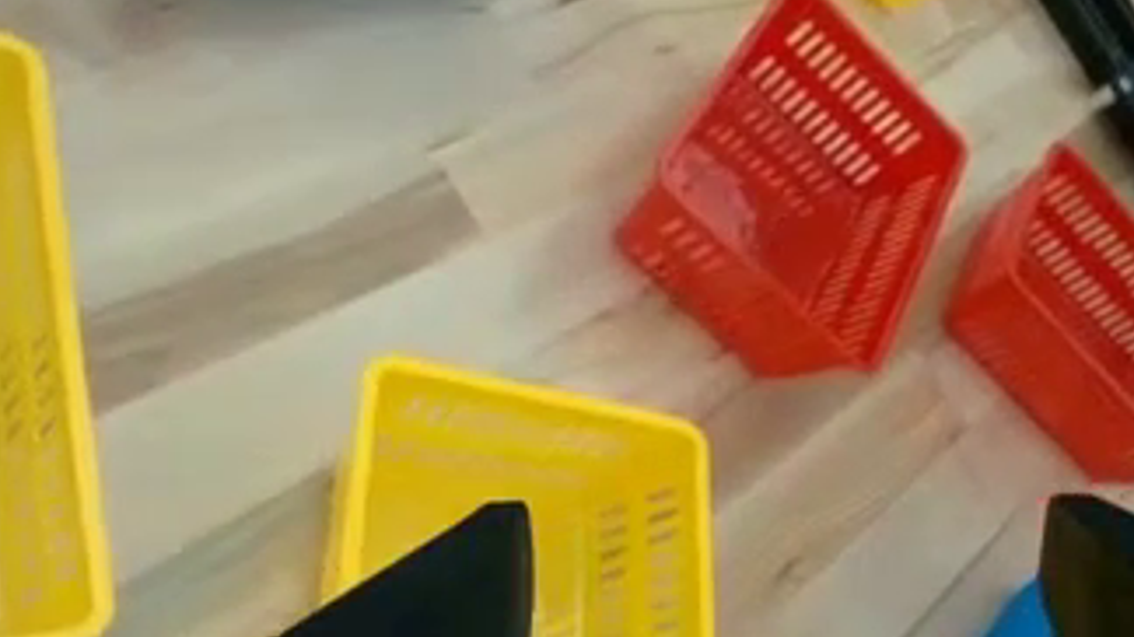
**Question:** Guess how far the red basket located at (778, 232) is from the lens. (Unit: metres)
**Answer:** 0.503 m.

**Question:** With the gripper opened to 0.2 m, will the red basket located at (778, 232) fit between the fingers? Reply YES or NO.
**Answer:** YES.

